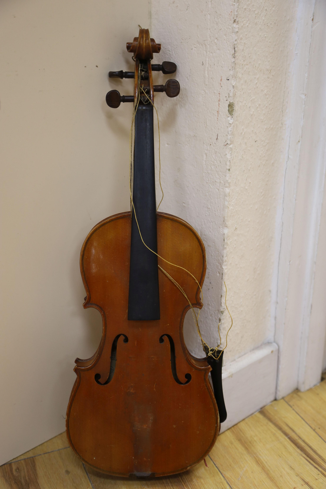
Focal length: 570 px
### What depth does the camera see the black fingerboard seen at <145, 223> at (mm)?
The camera is 721 mm from the black fingerboard seen at <145, 223>.

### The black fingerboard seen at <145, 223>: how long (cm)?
Roughly 27.0 cm.

